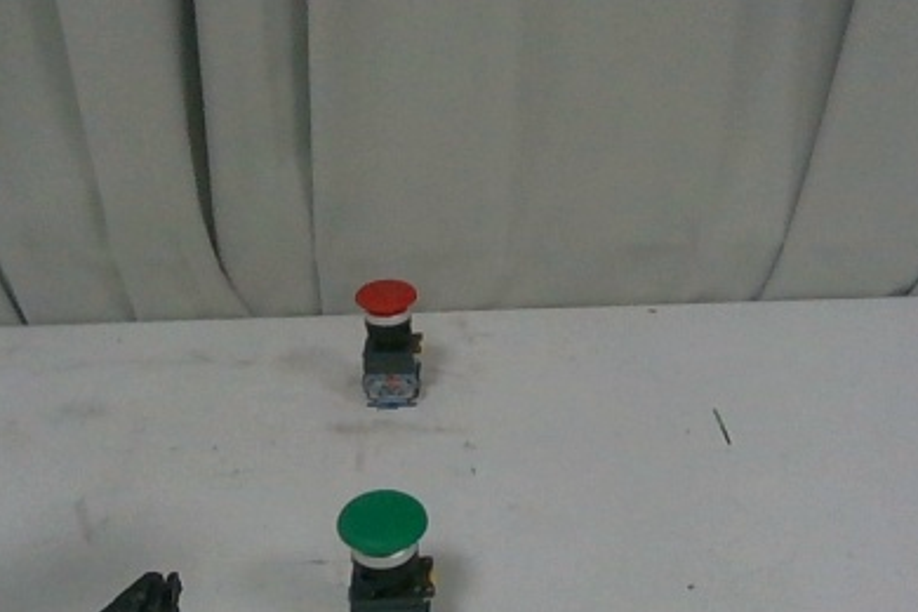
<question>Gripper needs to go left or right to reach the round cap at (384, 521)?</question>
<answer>left</answer>
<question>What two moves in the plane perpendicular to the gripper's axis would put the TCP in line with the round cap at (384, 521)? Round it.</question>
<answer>left: 1 in, then down: 7 in</answer>
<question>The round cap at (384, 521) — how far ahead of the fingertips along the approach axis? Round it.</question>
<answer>9 in</answer>
